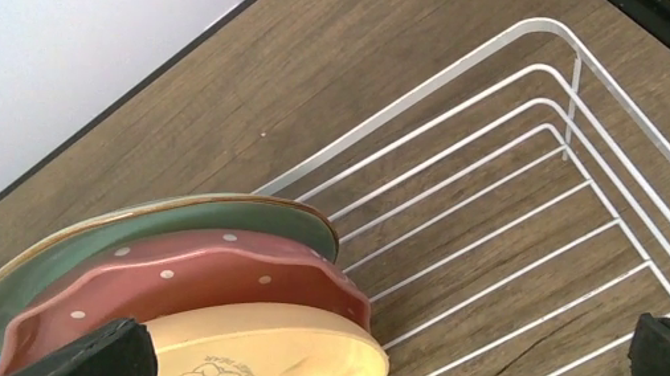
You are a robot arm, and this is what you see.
Need to align with the tan plate at (228,356): what's my horizontal and vertical correction?
A) 84 mm to the right; 134 mm down
B) 84 mm to the left; 134 mm down
C) 84 mm to the left; 134 mm up
D) 84 mm to the right; 134 mm up
B
Find which of the teal plate at (12,286) and the red-pink white-dotted plate at (171,273) is closer to the robot's fingertips.
A) the red-pink white-dotted plate
B) the teal plate
A
Compute the distance along the gripper's forward axis from the finger tips to the tan plate at (228,356).
A) 58 mm
B) 128 mm
C) 39 mm
D) 86 mm
B
